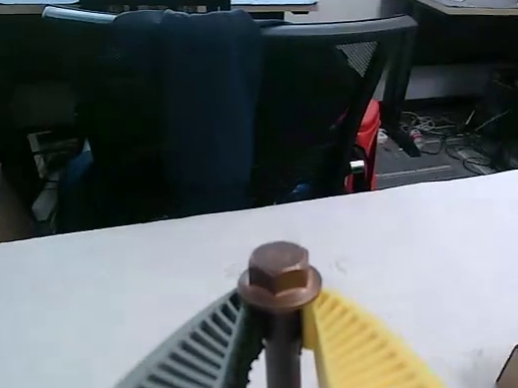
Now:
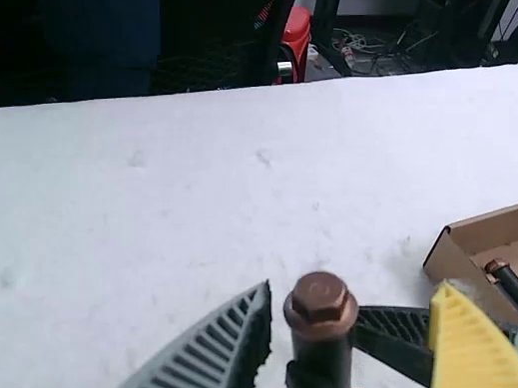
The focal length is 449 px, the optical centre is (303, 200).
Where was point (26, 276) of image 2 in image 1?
hidden
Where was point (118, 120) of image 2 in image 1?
[217, 233]
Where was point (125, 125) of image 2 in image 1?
[222, 237]
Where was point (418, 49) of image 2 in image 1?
[488, 127]
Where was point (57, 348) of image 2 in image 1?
out of view
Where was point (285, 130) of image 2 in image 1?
[360, 239]
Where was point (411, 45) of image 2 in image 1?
[481, 124]
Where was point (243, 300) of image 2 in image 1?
on the gripper
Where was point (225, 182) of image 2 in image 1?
hidden
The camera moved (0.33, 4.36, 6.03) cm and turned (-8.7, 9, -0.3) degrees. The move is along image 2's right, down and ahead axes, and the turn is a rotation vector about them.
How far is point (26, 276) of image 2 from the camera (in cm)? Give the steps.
Same point in image 1: hidden, so can't triangulate
Estimated depth ~ 35.7 cm
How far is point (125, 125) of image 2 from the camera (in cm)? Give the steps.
Same point in image 1: (222, 237)
Lens distortion: small
Without the rotation = (222, 237) rotated by (8.7, -9, 0.3) degrees = (146, 168)
Disparity in y = 168 - 125 = 43 px
Pixels from centre = 168 - 200 = -32 px
Depth = (focal length * move down - pixels from centre * move ahead) / disparity = (449 * 4.36 - (-32) * 6.03) / 43 = (1957.64 - (-192.96)) / 43 = 2150.6 / 43 = 50.0 cm
